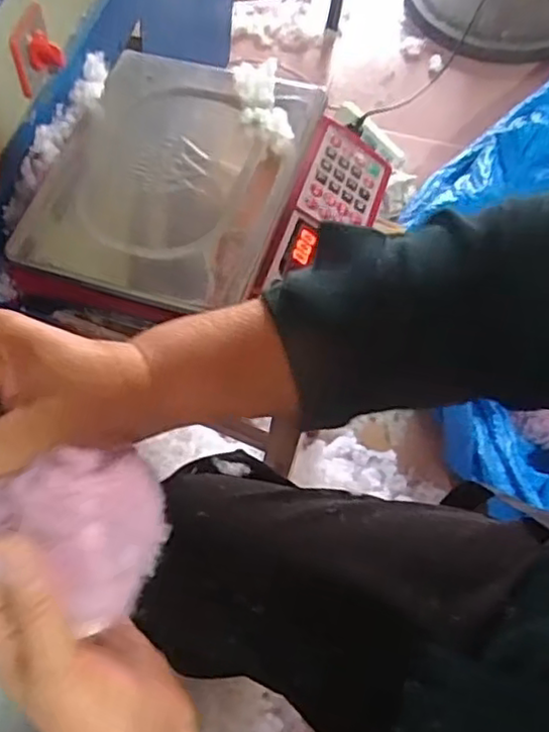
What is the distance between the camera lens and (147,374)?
29.7 cm

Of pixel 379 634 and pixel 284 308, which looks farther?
pixel 379 634

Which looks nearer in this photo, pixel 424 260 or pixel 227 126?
pixel 424 260

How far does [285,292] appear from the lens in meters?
0.319

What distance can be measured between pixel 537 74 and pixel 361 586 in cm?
158.5

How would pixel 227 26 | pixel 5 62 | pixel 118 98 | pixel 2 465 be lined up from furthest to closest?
pixel 227 26 > pixel 118 98 > pixel 5 62 > pixel 2 465

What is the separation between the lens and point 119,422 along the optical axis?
0.288 m

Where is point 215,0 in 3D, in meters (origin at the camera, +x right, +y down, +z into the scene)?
(-0.144, -0.762, 1.507)

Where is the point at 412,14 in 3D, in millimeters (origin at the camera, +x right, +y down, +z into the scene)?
(283, -758, 1637)

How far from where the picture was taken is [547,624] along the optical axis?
0.236m

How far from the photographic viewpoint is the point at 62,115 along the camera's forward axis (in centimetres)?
68.3

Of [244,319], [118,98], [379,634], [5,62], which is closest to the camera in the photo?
[244,319]

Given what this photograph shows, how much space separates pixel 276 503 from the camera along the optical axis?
18.32 inches

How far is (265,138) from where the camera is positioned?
0.690 m

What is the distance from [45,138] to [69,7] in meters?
0.158

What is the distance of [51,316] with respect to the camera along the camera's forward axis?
0.671m

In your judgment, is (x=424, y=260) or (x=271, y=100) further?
(x=271, y=100)

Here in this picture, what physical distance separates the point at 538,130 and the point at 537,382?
106.9 cm

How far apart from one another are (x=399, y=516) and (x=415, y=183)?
96.5 cm

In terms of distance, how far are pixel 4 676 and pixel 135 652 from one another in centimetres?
5.9

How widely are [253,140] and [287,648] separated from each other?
491 mm

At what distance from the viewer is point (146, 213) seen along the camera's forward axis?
2.000 feet

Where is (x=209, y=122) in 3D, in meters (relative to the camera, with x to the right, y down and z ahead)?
(-0.072, -0.237, 0.688)
